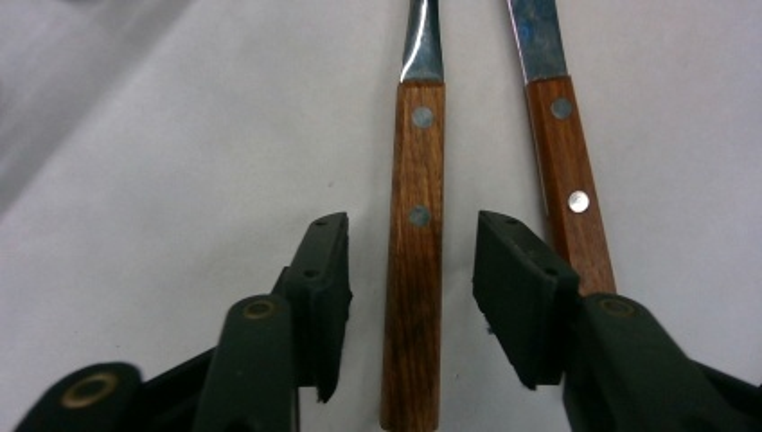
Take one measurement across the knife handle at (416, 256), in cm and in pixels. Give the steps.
Real span ≈ 1.4 cm
Endpoints: (388, 255), (440, 257)
Span in pixels = sqrt((440 - 388)^2 + (257 - 255)^2) = 52 px
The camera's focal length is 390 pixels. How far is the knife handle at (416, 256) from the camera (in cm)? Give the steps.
Depth = focal length * real span / span in pixels = 390 * 1.4 / 52 = 10.5 cm
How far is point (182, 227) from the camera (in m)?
0.12
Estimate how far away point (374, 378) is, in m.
0.12
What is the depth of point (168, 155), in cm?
11.7
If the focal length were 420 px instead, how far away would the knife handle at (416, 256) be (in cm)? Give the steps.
Depth = focal length * real span / span in pixels = 420 * 1.4 / 52 = 11.3 cm
